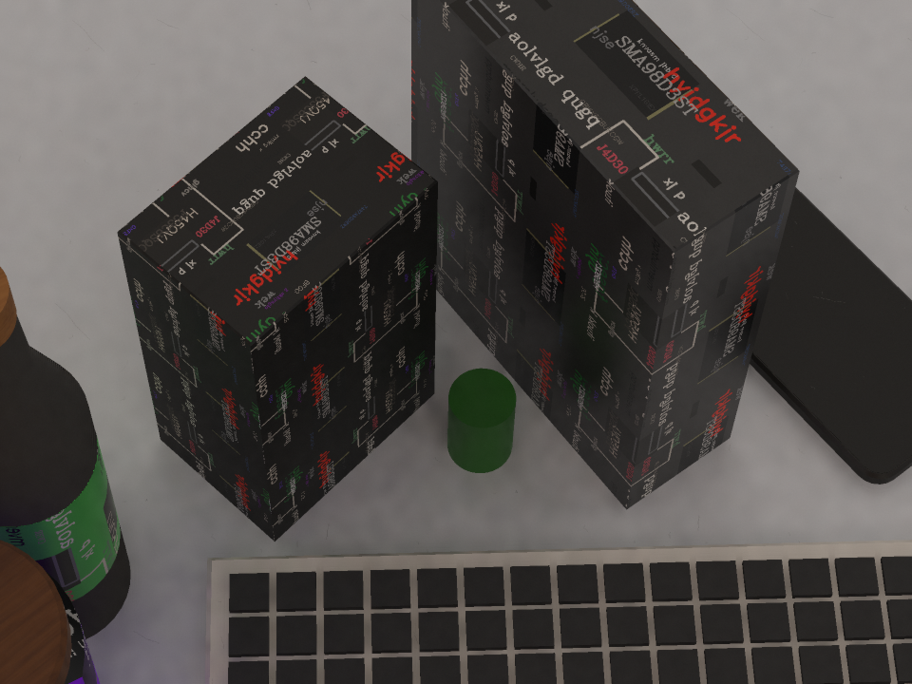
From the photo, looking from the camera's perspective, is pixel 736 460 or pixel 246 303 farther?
pixel 736 460

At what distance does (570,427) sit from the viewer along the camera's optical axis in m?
0.974

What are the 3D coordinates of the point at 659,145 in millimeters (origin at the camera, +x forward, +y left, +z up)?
(814, -72, 69)

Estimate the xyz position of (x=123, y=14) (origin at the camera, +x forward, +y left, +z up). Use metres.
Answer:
(1.096, 0.158, 0.155)

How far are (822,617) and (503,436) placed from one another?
14.9 centimetres

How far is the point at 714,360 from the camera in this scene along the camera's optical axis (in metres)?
0.902

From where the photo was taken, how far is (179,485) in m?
0.975

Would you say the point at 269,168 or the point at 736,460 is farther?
the point at 736,460

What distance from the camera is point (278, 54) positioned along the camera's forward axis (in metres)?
1.086

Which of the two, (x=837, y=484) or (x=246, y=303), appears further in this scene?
(x=837, y=484)

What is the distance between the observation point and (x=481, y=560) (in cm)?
94.5

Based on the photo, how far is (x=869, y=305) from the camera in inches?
39.93

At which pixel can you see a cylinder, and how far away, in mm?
[481, 420], 945 mm

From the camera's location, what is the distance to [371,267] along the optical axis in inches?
33.73

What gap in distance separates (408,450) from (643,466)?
0.344ft

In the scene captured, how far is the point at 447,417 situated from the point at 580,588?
0.339 feet

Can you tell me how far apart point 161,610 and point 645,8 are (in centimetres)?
37.6

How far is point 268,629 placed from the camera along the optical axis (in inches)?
36.42
